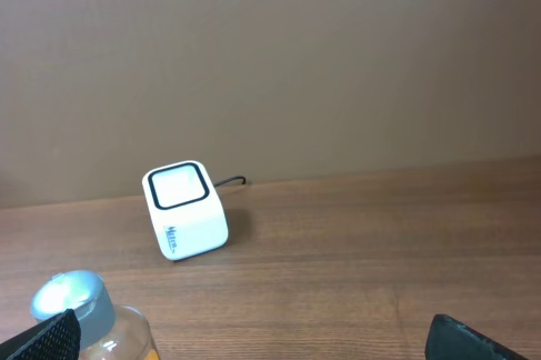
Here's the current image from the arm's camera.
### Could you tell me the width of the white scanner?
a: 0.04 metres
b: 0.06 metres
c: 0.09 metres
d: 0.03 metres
c

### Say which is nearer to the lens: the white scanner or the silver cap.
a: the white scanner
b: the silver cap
b

